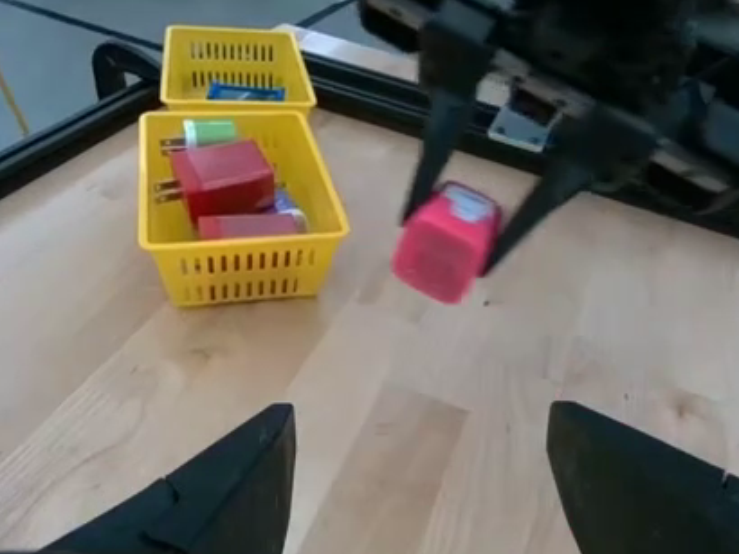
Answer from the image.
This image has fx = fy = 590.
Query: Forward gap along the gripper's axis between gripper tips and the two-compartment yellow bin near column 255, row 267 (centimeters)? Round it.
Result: Around 22 cm
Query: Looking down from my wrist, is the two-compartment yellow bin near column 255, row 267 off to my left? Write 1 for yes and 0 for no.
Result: 1
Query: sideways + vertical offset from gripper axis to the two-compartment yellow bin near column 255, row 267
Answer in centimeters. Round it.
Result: Left 7 cm, down 3 cm
